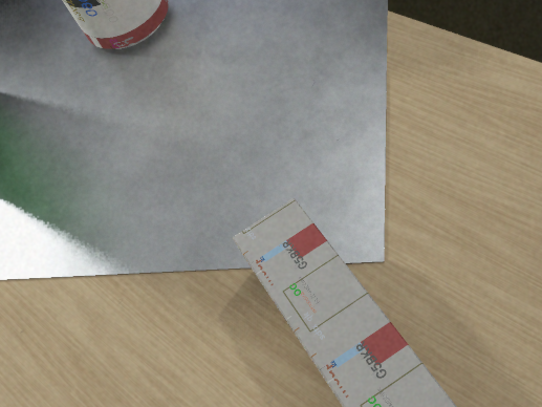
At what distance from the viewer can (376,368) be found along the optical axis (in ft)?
1.095

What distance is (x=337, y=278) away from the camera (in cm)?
36.8

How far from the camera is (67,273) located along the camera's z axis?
47.6cm

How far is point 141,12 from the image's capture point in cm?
57.3

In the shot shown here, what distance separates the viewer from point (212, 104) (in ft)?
1.739

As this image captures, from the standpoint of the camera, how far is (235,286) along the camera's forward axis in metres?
0.434

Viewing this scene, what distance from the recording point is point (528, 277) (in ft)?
1.256
